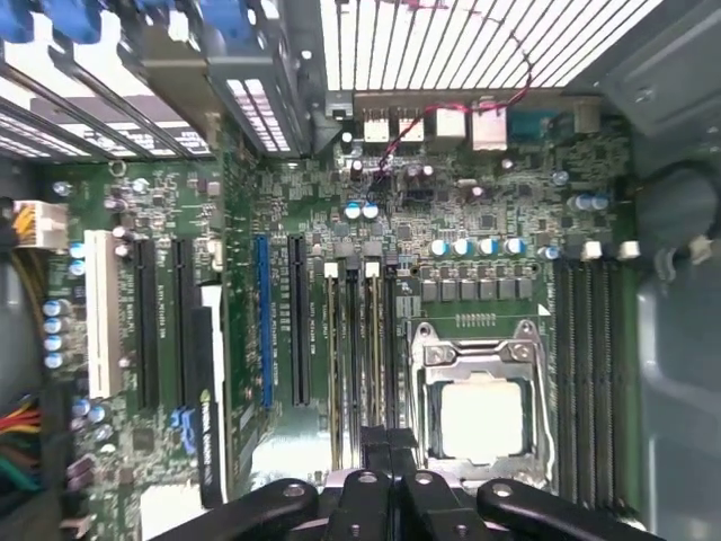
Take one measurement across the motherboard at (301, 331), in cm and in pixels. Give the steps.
Actual span ≈ 31.6 cm
Edge pixels: (45, 342), (633, 317)
Span in pixels = √((633 - 45)² + (342 - 317)²) = 589 px
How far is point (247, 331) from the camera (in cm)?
19.9
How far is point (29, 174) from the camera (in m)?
0.232
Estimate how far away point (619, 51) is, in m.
0.170
